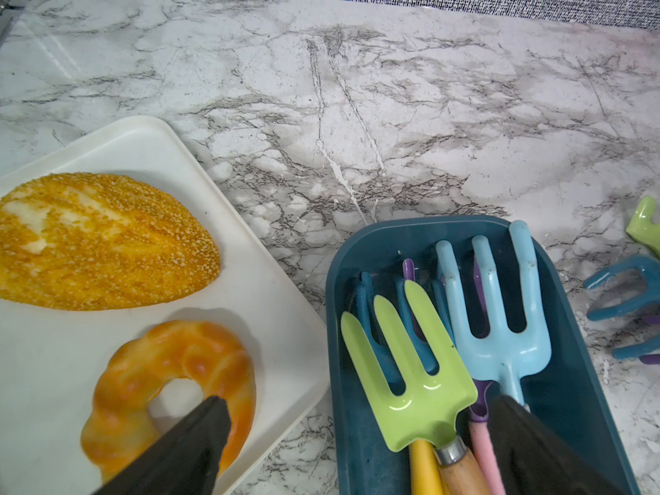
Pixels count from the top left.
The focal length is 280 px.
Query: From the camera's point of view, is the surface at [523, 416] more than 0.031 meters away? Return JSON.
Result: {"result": true}
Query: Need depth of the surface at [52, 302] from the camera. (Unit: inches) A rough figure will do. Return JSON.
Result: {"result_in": 8}
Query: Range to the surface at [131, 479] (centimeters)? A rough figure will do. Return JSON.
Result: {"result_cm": 7}
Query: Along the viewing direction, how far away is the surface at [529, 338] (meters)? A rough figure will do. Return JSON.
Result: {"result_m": 0.17}
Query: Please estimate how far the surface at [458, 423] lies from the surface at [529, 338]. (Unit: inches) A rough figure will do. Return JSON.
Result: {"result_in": 3}
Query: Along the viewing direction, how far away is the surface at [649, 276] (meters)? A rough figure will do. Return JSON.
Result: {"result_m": 0.22}
